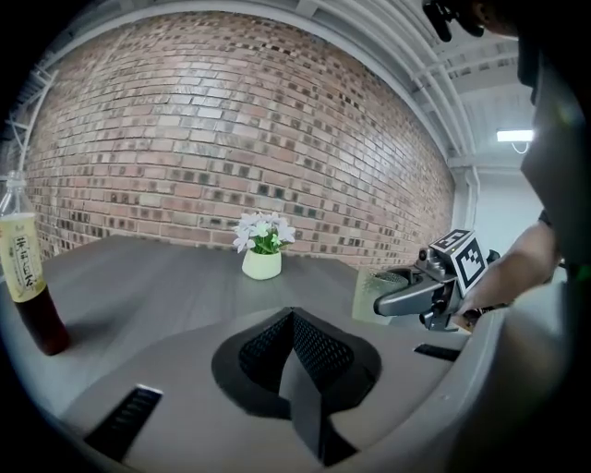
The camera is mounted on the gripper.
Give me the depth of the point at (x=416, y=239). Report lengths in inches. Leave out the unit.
48.2
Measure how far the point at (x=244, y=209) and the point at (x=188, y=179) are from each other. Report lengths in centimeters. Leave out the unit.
27.3
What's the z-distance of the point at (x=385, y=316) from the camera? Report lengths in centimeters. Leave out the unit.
14.0
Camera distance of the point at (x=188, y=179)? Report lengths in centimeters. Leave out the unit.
47.7
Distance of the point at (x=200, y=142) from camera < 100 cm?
yes
